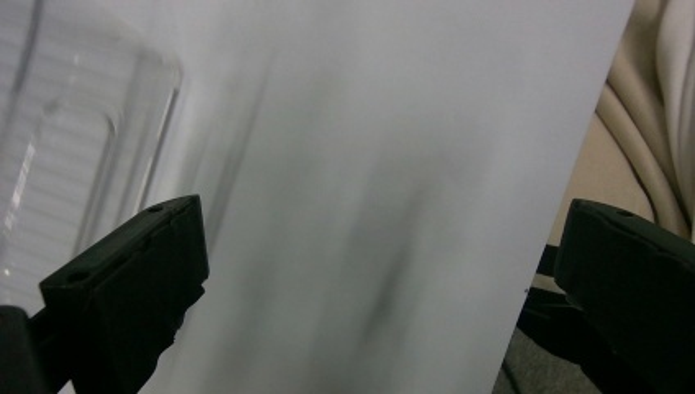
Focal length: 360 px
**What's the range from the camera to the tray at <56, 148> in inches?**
6.9 in

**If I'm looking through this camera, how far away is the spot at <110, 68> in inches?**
6.8 in

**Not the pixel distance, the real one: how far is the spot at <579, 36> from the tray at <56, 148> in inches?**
10.1 in

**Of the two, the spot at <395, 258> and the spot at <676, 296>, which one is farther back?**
the spot at <395, 258>

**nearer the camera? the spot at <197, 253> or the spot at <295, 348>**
the spot at <197, 253>

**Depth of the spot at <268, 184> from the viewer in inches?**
6.8 in

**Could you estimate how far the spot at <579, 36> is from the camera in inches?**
6.4 in

